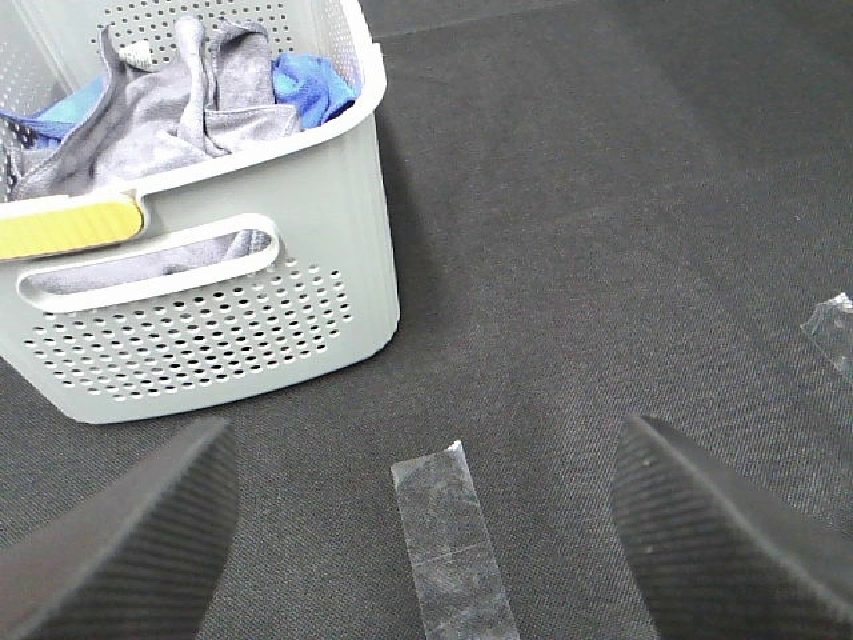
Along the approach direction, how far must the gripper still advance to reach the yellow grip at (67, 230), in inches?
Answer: About 6.7 inches
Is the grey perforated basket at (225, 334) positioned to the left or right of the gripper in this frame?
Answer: Left
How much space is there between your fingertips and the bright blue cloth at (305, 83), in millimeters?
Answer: About 430 millimeters
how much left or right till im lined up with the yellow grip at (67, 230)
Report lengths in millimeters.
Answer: Left 147 millimeters
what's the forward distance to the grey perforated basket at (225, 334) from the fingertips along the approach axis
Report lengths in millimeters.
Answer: About 231 millimeters
